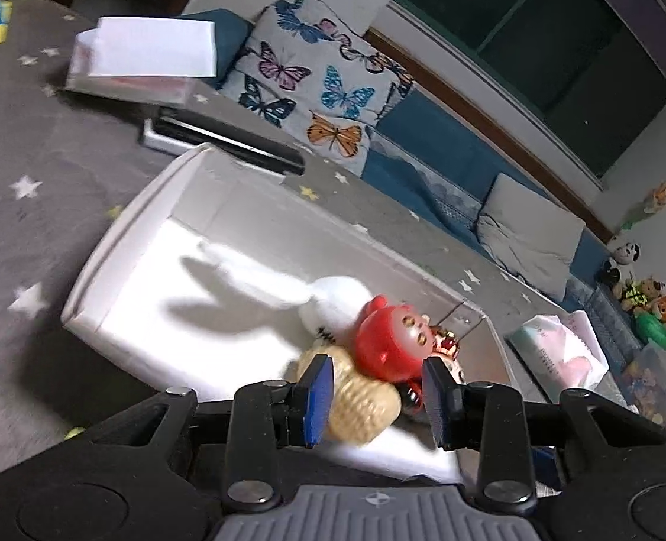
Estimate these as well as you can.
Give me the range from the camera to the spot at pixel (x=589, y=156).

2.73m

Out of the spot at pixel (x=390, y=155) and the spot at pixel (x=595, y=31), which one is the farther away?

The spot at pixel (x=595, y=31)

Can you see the box? True or false?

True

